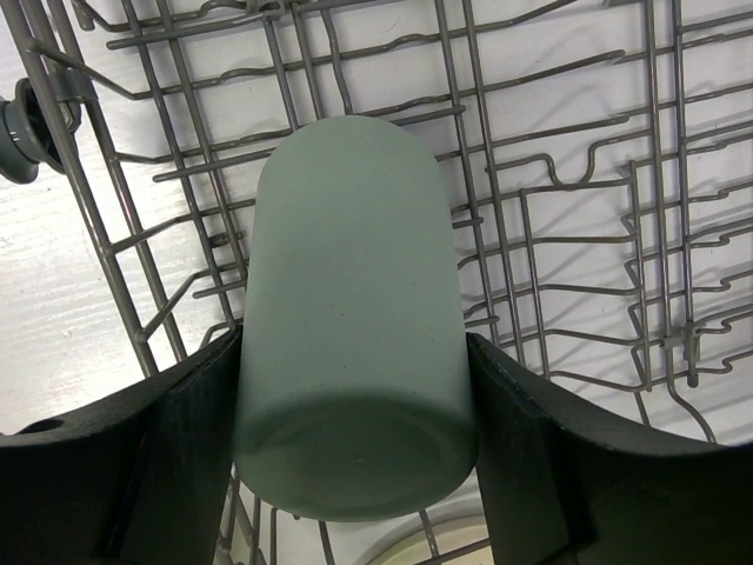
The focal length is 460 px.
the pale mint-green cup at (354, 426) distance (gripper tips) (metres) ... 0.047
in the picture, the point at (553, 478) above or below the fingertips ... below
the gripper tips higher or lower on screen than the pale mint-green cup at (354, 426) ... higher
